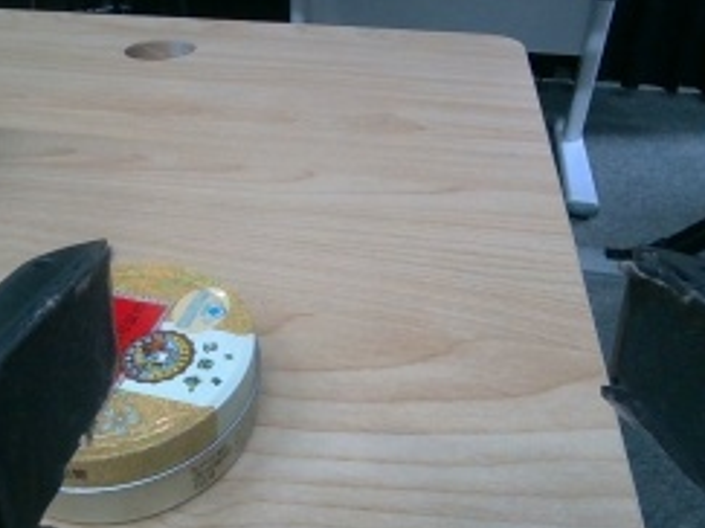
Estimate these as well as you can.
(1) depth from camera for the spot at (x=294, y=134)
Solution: Roughly 0.317 m from the viewpoint.
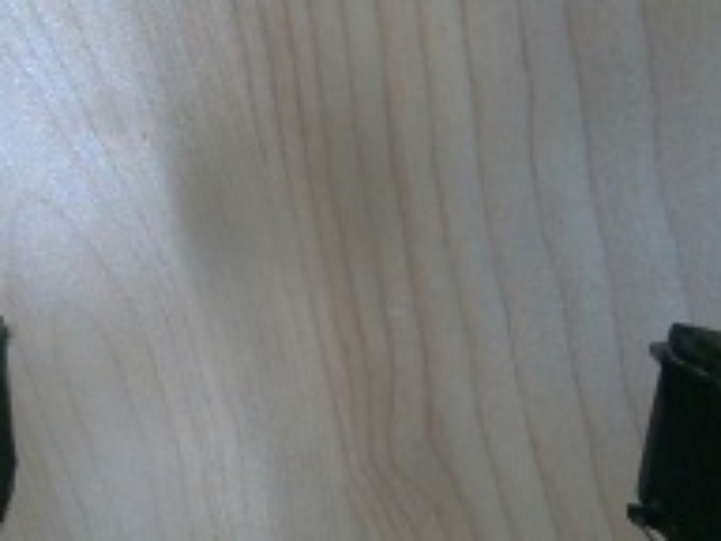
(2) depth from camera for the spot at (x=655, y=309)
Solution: Roughly 0.162 m from the viewpoint.
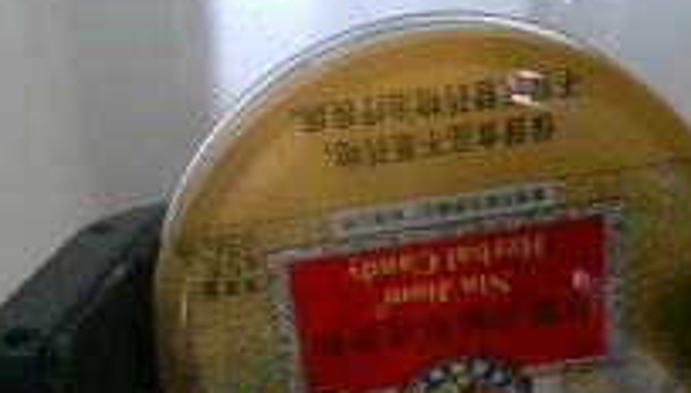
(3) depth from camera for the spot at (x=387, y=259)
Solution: Roughly 0.079 m from the viewpoint.
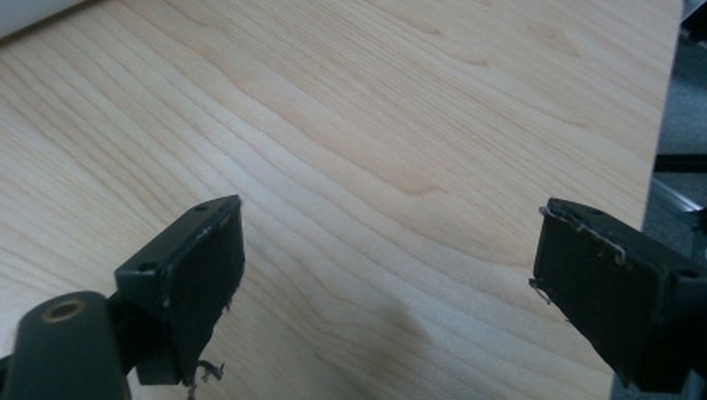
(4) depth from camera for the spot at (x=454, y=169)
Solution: Roughly 0.165 m from the viewpoint.
